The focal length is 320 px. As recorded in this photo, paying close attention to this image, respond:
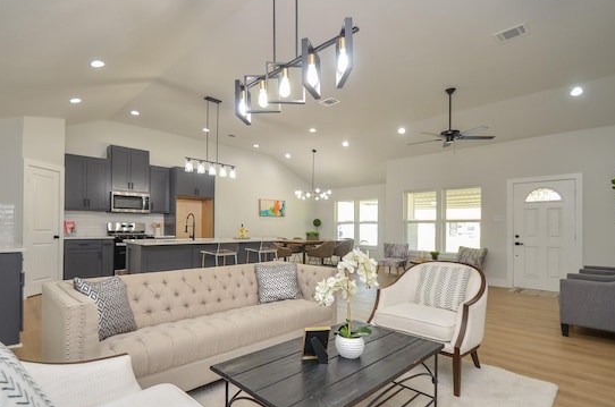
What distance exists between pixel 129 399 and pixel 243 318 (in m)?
1.23

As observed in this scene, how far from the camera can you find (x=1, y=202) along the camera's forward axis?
4.45 meters

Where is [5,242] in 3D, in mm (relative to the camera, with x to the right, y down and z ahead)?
(-3890, 499, 3875)

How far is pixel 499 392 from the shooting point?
2368mm

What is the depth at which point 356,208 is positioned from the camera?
1017 centimetres

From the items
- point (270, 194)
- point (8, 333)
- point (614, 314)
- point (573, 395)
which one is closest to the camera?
point (573, 395)

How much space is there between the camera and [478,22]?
3415 millimetres

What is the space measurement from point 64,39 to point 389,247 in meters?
7.08

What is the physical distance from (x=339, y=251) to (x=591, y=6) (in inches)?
250

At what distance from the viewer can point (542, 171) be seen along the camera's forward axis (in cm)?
619

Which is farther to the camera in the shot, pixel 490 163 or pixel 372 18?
pixel 490 163

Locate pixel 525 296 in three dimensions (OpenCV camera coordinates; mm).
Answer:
(3658, 1583, 5637)

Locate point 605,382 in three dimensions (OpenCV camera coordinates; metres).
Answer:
(2.29, 1.39, 2.60)

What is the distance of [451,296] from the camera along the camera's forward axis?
115 inches

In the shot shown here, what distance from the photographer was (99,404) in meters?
1.29

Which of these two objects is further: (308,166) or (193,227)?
(308,166)

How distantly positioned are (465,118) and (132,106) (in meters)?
6.03

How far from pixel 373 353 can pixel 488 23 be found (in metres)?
3.41

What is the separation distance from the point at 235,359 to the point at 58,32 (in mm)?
2888

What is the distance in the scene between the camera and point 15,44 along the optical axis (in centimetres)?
252

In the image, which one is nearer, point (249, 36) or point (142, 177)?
point (249, 36)

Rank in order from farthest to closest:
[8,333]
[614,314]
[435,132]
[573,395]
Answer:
[435,132]
[614,314]
[8,333]
[573,395]

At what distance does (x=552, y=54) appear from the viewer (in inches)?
161
